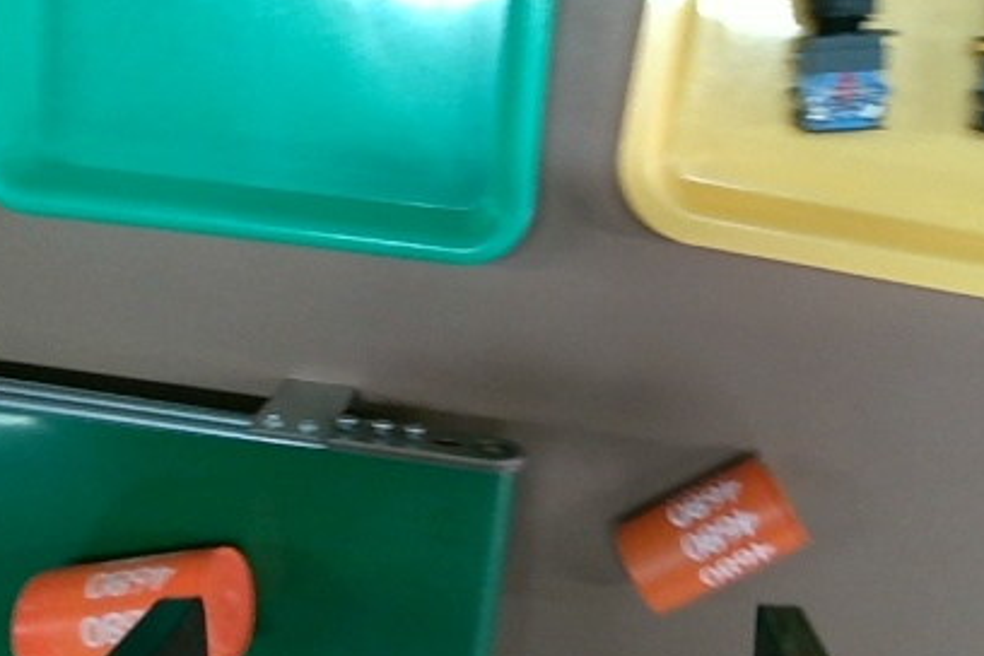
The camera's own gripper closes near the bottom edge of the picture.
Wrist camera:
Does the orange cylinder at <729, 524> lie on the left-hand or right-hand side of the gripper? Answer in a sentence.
Relative to the gripper, the orange cylinder at <729, 524> is on the right.

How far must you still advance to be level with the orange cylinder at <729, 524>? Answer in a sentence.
Only counting the approach direction, the orange cylinder at <729, 524> is forward of the fingertip plane by 10.0in.

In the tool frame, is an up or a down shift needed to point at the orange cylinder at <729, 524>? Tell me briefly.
It's down in the gripper's frame.

